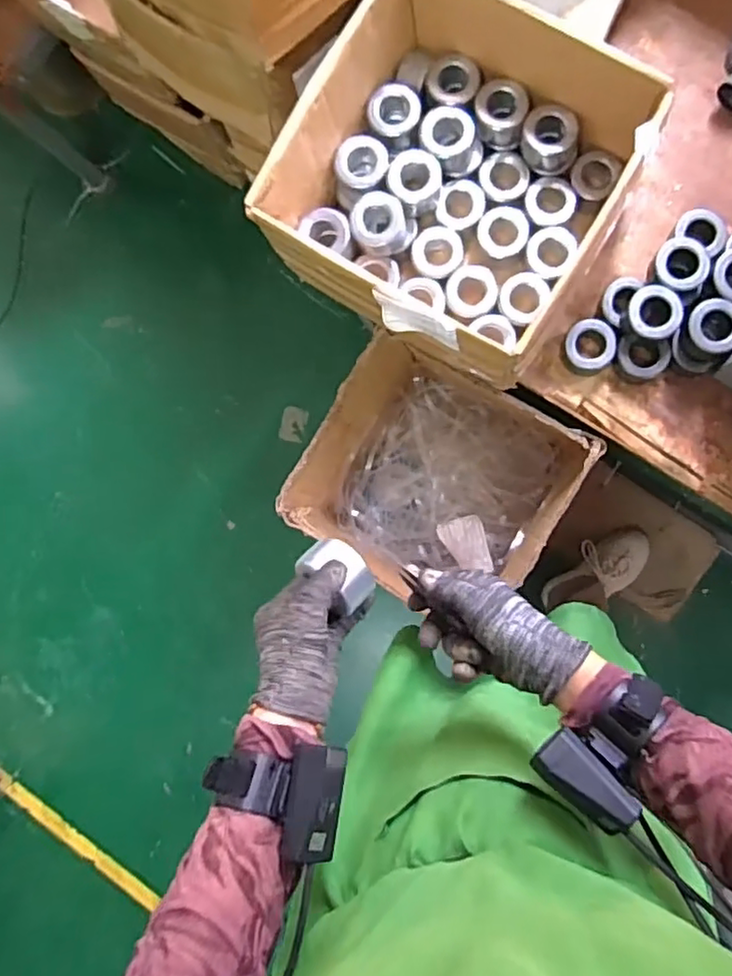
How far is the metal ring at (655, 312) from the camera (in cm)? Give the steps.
Endpoints: (626, 312), (684, 312)
Actual size: about 6.6 cm
Apparent size = 684 - 626 = 58 px
Focal length: about 630 px
Depth = focal length * actual size / apparent size = 630 * 6.6 / 58 = 71.7 cm
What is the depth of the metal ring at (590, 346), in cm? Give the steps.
Endpoints: (590, 317), (590, 375)
Actual size: about 6.9 cm
Apparent size = 375 - 317 = 58 px
Depth = focal length * actual size / apparent size = 630 * 6.9 / 58 = 74.9 cm
